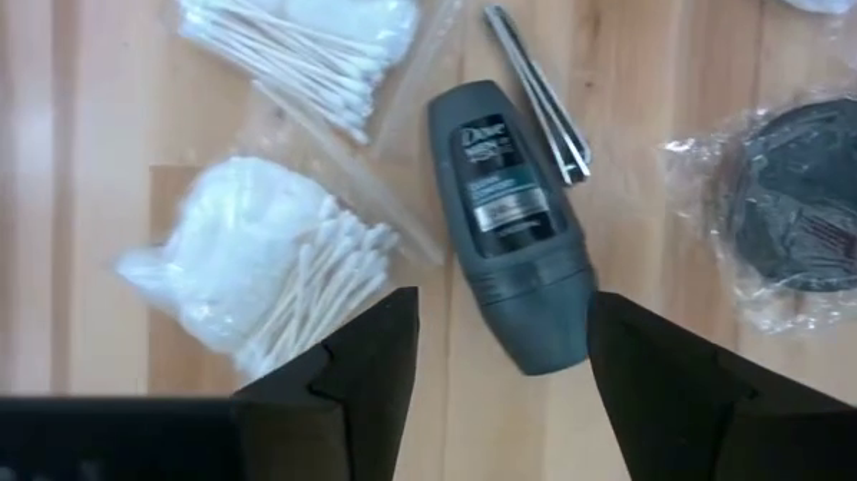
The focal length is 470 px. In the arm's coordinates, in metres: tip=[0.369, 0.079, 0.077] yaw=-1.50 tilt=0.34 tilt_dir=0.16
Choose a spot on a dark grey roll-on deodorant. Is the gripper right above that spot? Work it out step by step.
Dark grey roll-on deodorant: pixel (509, 215)
Where the gripper would land: (497, 277)
Offset right in the picture: about 0.004 m
Offset up in the picture: about 0.021 m
Picture right, in the arm's axes = (cos(yaw), sin(yaw)) = (cos(-1.50), sin(-1.50)) = (0.071, -0.997)
Picture up, in the arm's axes = (-sin(yaw), cos(yaw)) = (0.997, 0.071)
Move = offset right * picture right + offset up * picture up = 0.004 * (0.071, -0.997) + 0.021 * (0.997, 0.071) = (0.021, -0.002) m
Target = tip + move = (0.369, 0.079) + (0.021, -0.002) = (0.390, 0.077) m
Distance to move = sqrt(0.021^2 + (-0.002)^2) = 0.021 m
Lined up (within 0.02 m)? 0.021 >= 0.02, so no
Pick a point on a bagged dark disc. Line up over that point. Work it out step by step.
Bagged dark disc: pixel (820, 196)
Where the gripper would land: (497, 277)
Offset right in the picture: about 0.129 m
Offset up in the picture: about 0.028 m
Picture right, in the arm's axes = (cos(yaw), sin(yaw)) = (cos(-1.50), sin(-1.50)) = (0.071, -0.997)
Picture up, in the arm's axes = (-sin(yaw), cos(yaw)) = (0.997, 0.071)
Move = offset right * picture right + offset up * picture up = 0.129 * (0.071, -0.997) + 0.028 * (0.997, 0.071) = (0.037, -0.127) m
Target = tip + move = (0.369, 0.079) + (0.037, -0.127) = (0.406, -0.048) m
Distance to move = sqrt(0.037^2 + (-0.127)^2) = 0.132 m
Already lined up (within 0.02 m)? 0.132 >= 0.02, so no
